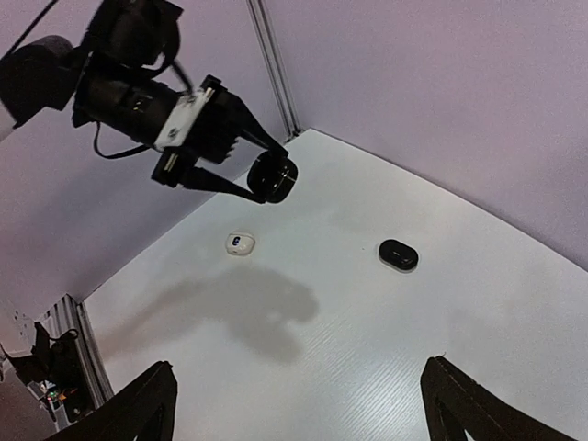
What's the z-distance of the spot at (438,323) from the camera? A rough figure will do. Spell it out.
Fifteen inches
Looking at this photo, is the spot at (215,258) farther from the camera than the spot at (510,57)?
Yes
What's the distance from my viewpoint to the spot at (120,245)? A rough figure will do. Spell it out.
Twenty-six inches
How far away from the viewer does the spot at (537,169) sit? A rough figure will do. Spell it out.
Fourteen inches
